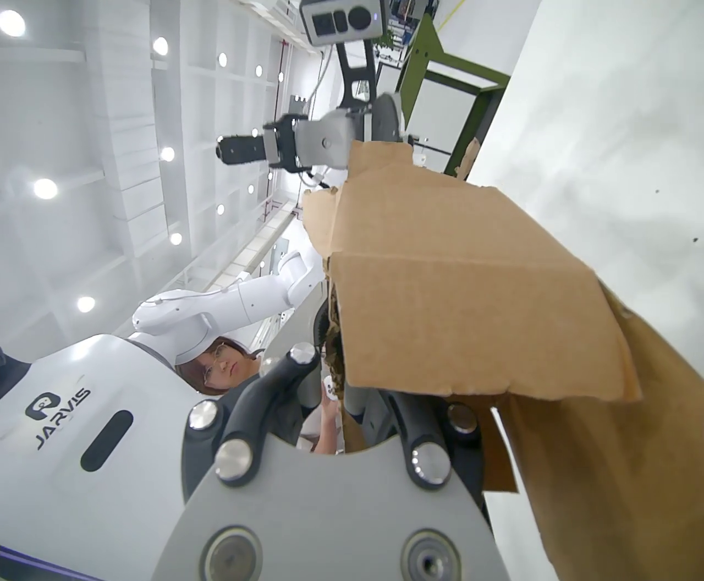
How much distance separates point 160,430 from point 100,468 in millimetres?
69

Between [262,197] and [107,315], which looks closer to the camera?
[107,315]

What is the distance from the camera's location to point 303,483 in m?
0.053

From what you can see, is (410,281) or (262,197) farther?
(262,197)

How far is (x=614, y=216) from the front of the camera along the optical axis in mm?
216

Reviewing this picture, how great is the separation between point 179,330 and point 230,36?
19.057 ft

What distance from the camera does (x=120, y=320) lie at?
12.552 ft

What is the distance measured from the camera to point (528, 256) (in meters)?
0.073

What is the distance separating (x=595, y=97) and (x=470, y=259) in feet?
1.168

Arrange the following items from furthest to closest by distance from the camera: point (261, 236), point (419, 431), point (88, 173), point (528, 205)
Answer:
point (261, 236) → point (88, 173) → point (528, 205) → point (419, 431)

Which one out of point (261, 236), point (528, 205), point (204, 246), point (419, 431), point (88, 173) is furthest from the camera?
point (261, 236)

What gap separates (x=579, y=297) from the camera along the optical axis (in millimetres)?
63

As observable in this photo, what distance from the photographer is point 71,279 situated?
3087mm

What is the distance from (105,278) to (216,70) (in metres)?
3.707

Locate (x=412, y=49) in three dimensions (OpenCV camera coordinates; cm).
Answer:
(19.0, -60.5, 67.0)

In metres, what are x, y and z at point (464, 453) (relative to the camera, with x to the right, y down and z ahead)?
(0.030, 0.043, 0.060)

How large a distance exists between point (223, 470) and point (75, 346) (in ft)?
1.572

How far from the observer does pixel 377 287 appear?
68 millimetres

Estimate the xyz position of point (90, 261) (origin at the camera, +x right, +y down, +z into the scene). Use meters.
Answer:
(-3.289, -0.186, 3.285)

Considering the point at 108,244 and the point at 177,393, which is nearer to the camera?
the point at 177,393

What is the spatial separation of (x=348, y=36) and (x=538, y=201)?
29.0 centimetres

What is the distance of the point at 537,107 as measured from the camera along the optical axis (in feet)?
1.161

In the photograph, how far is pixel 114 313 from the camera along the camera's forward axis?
3.715 metres
